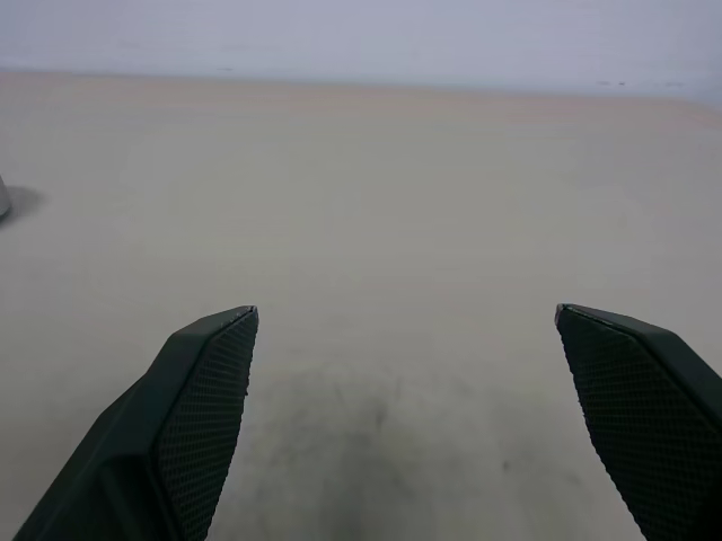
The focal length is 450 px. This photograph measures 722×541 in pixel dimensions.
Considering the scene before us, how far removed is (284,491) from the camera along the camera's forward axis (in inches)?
5.36

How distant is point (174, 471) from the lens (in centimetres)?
6.3

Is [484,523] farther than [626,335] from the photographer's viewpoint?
Yes

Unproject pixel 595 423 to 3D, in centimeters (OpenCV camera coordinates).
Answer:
(4.7, 2.9, 8.7)

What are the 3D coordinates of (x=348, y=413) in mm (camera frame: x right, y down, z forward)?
(-3, 49, 160)

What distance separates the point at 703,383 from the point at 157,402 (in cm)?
7.9

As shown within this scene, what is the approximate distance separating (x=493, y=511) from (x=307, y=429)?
6.4 cm

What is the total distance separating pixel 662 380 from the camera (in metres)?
0.07

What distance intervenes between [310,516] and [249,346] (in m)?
0.06

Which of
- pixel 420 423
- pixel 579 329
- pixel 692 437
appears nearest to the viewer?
pixel 692 437

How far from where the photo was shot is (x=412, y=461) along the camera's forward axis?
0.15 metres

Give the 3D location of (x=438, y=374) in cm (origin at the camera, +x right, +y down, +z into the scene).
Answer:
(3.2, 3.9, 17.4)

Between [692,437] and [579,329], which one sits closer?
[692,437]

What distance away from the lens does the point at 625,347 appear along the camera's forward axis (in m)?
0.08

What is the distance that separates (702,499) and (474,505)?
0.270 ft

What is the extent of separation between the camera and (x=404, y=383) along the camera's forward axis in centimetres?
17.1

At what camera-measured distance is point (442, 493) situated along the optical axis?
137 mm

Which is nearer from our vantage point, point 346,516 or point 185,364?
point 185,364

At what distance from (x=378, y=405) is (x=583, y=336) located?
0.09 m

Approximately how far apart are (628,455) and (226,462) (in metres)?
0.07

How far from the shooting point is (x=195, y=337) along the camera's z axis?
0.08m

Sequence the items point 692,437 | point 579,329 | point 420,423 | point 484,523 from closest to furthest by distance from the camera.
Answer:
point 692,437 → point 579,329 → point 484,523 → point 420,423

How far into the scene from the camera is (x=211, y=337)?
0.08 m
